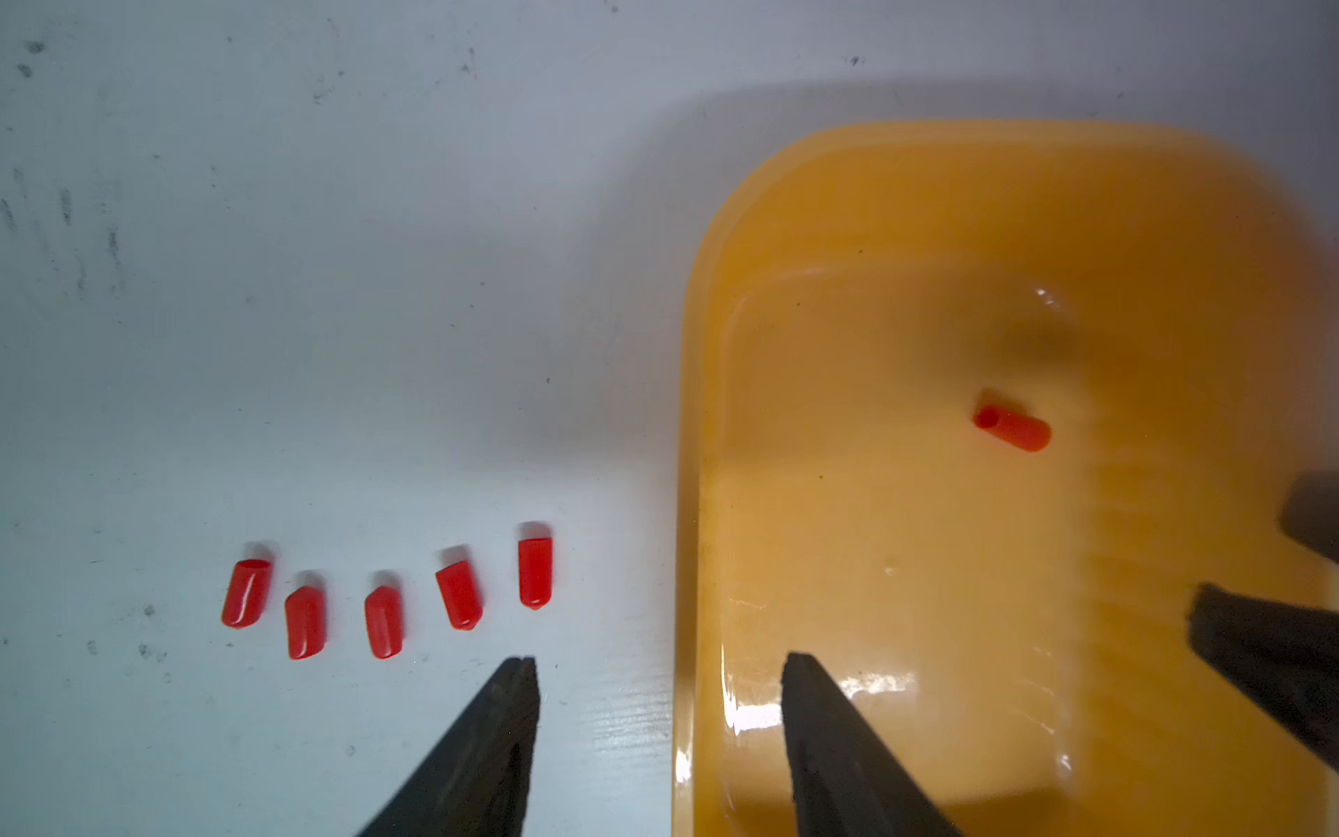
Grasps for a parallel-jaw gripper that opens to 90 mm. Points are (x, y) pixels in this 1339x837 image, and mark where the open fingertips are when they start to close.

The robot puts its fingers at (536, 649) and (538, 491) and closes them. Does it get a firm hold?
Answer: Yes

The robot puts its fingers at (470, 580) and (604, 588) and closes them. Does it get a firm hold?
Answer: No

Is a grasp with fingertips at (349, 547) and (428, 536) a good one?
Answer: No

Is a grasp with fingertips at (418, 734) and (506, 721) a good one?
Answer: No

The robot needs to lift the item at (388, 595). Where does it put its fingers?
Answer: [[349, 621], [428, 614]]

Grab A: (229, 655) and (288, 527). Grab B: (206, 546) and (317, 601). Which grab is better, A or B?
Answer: A

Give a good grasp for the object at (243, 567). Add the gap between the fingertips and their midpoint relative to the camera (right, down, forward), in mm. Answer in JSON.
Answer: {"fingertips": [[222, 633], [288, 542]], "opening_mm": 44, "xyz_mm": [-162, 65, 186]}

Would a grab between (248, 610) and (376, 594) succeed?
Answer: No

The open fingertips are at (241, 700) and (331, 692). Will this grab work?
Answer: No

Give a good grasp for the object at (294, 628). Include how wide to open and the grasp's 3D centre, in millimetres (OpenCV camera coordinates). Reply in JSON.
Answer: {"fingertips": [[298, 691], [330, 544]], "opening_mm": 56, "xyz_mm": [-138, 76, 185]}

